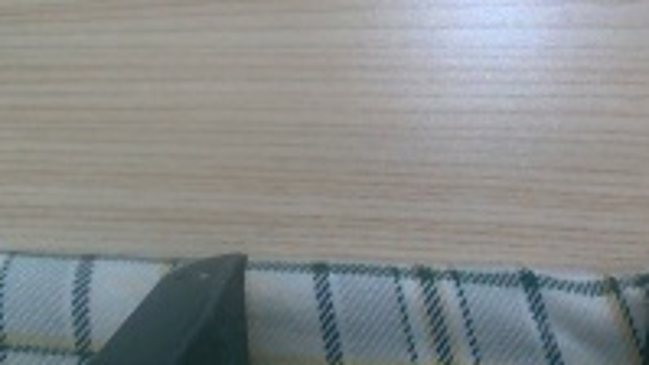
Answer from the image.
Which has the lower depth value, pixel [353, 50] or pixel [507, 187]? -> Pixel [507, 187]
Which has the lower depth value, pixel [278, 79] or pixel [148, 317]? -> Pixel [148, 317]
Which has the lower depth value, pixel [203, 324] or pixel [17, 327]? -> Pixel [203, 324]
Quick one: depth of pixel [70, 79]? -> About 15.3 cm
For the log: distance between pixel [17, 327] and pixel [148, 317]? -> About 4.3 cm
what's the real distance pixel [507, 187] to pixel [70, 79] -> About 9.1 cm
